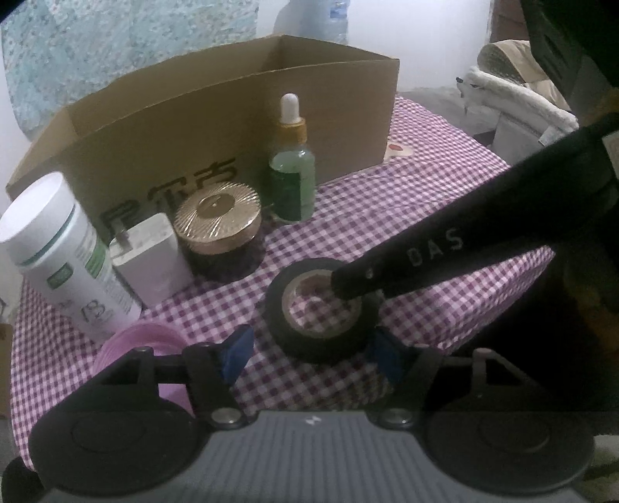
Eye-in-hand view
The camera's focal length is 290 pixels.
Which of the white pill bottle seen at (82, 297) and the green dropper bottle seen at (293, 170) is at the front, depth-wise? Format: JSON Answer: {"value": "white pill bottle"}
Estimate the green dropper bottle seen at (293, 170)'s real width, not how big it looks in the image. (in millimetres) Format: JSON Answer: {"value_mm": 30}
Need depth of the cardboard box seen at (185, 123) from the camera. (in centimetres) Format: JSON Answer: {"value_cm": 15.3}
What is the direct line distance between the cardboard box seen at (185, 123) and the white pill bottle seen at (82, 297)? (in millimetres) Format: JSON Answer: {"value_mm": 122}
